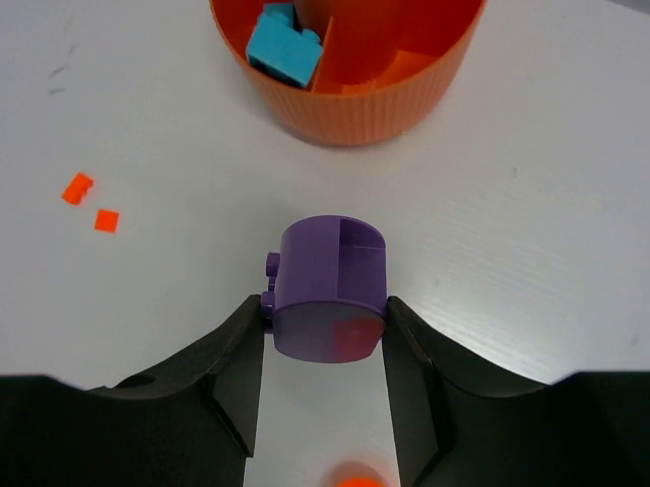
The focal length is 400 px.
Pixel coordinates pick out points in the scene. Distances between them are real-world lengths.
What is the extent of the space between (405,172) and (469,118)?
6.1cm

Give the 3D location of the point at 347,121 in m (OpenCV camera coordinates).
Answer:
(0.009, -0.072, 0.227)

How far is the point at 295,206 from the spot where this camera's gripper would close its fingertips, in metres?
0.151

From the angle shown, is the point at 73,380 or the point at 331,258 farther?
the point at 73,380

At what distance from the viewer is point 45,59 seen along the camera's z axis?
32.4cm

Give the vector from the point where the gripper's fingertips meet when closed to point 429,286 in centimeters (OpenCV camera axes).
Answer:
(6.9, 0.5, 12.5)

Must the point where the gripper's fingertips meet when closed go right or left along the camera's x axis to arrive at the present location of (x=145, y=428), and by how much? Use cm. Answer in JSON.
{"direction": "left", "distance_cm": 2.0}

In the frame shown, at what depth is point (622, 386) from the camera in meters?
0.034

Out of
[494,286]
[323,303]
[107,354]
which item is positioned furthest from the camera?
[107,354]

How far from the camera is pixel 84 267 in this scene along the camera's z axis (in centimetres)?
30.1

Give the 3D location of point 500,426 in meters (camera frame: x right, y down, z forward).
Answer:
(0.021, 0.022, 0.050)

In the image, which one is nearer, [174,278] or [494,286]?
[494,286]

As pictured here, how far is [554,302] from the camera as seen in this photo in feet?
0.870

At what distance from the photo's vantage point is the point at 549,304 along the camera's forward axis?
0.870 feet

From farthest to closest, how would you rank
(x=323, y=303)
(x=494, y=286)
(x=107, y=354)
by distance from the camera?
(x=107, y=354), (x=494, y=286), (x=323, y=303)

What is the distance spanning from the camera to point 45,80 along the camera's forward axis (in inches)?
12.66

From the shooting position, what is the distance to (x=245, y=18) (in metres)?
0.237

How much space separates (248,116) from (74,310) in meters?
0.196

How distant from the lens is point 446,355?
0.295ft

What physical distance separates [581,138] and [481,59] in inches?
3.54

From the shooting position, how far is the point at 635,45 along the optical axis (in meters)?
0.279

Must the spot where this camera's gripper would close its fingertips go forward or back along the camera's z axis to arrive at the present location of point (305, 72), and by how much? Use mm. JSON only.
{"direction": "forward", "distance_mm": 41}

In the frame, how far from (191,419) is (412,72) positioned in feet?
0.864

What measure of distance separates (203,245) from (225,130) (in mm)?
88

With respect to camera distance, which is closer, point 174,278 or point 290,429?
point 290,429

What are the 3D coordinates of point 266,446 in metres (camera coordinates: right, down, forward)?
(-0.045, 0.136, 0.272)

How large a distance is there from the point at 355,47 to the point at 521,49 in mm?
139
